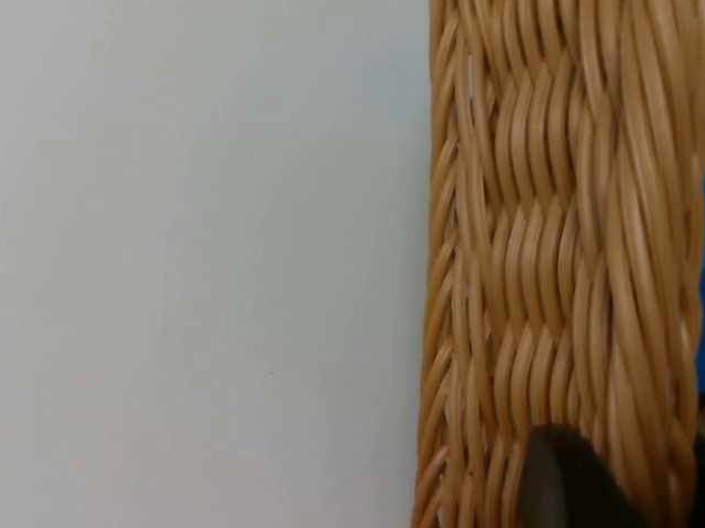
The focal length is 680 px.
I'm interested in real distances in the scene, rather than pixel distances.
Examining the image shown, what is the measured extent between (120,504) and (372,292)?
0.12 meters

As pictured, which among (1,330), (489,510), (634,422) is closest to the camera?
(634,422)

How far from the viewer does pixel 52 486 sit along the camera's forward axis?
0.20 m

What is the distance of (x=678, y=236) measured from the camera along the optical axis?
0.10m

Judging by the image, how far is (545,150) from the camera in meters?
0.13

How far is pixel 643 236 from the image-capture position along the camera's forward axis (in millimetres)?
103

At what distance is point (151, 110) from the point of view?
23.2 centimetres

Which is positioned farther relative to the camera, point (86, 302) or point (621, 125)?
point (86, 302)

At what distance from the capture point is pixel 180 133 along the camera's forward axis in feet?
0.78

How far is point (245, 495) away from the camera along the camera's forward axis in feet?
0.77

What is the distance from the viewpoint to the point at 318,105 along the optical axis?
267mm

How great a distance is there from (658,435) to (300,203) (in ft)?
0.58

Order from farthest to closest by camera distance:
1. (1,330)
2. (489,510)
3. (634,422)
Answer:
1. (1,330)
2. (489,510)
3. (634,422)

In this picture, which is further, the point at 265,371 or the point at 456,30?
the point at 265,371

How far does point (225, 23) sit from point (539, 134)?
161mm

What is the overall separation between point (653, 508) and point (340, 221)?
0.18 metres

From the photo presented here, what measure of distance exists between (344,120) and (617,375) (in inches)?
7.48

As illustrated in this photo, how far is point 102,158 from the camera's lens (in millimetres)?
221

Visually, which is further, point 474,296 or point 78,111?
point 78,111

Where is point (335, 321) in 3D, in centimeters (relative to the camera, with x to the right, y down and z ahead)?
(-0.6, 2.2, 26.0)

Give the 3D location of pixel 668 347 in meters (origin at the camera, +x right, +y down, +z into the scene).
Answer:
(0.048, 0.013, 0.103)

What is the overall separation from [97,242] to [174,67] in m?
0.07

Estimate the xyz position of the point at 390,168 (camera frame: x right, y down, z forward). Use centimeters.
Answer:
(1.6, -4.0, 28.1)
